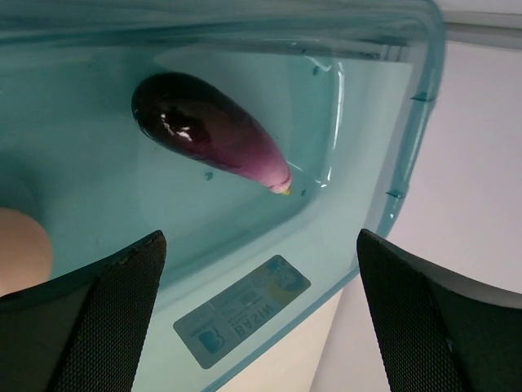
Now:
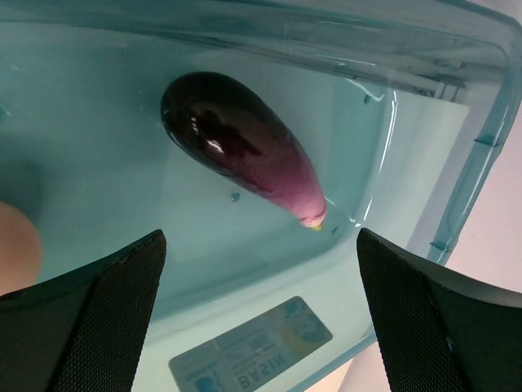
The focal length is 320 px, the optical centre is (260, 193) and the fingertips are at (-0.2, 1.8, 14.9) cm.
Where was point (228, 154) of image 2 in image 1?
[196, 141]
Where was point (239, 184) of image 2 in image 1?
[210, 165]
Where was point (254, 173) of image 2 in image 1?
[221, 154]
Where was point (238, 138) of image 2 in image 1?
[202, 126]
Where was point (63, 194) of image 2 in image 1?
[58, 195]
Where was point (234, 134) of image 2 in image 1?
[198, 123]
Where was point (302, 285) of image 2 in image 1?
[280, 245]
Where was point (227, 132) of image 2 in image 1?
[192, 123]
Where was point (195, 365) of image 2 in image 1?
[196, 324]
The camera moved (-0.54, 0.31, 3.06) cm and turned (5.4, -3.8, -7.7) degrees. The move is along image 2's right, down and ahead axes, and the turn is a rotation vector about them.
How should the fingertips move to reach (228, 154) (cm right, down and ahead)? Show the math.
In image 1: (196, 141)
Lens distortion: small
With the camera's turn undone = (196, 141) rotated by (-5.4, 3.8, 7.7) degrees = (224, 165)
Shift in y = 165 - 154 = 11 px
Pixels from centre = 165 - 193 = -28 px
Depth = (focal length * move down - pixels from centre * move ahead) / shift = (320 * 0.31 - (-28) * 3.06) / 11 = (99.2 - (-85.68)) / 11 = 184.88 / 11 = 16.8 cm
Right of the camera = (x - centre x) * depth / focal length = (228 - 260) * 16.8 / 320 = -1.7 cm
Down from the camera = (y - centre y) * depth / focal length = (154 - 193) * 16.8 / 320 = -2.0 cm
Offset = (right, down, depth) - fingertips = (-1.7, -2.0, 16.8) - (-0.2, 1.8, 14.9) = (-1.5, -3.8, 1.9) cm
Is that point where the fingertips would close? no
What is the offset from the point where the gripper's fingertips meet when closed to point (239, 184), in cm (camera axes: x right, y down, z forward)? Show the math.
In image 1: (210, 165)
Lens distortion: small
With the camera's turn undone = (210, 165) rotated by (-5.4, 3.8, 7.7) degrees = (234, 190)
Shift in y = 190 - 184 = 6 px, too small to triangulate
Depth by eye ~ 18.1 cm
Right of the camera = (x - centre x) * depth / focal length = (239 - 260) * 18.1 / 320 = -1.2 cm
Down from the camera = (y - centre y) * depth / focal length = (184 - 193) * 18.1 / 320 = -0.5 cm
Offset = (right, down, depth) - fingertips = (-1.2, -0.5, 18.1) - (-0.2, 1.8, 14.9) = (-1.0, -2.3, 3.2) cm
Is that point where the fingertips would close? no
